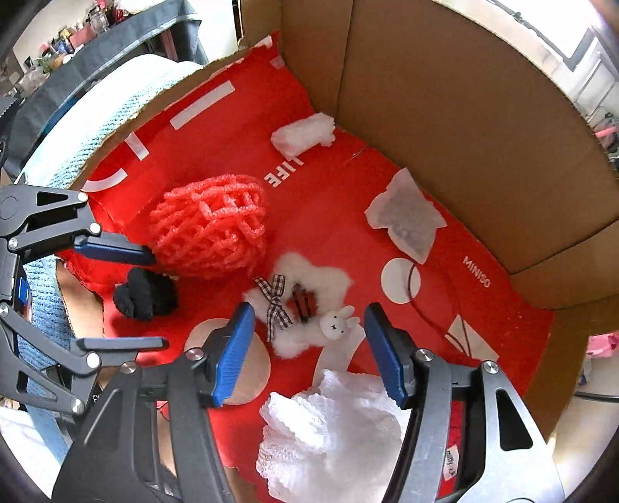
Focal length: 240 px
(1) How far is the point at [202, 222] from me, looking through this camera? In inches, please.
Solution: 4.1 in
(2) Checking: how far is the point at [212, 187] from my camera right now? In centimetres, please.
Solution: 10.9 cm
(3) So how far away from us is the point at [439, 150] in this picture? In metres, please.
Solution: 0.138 m
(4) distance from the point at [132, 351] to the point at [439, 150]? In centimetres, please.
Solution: 22.7 cm
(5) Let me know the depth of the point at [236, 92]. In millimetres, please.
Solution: 162 mm
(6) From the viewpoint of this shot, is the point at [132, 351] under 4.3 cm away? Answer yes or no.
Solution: no
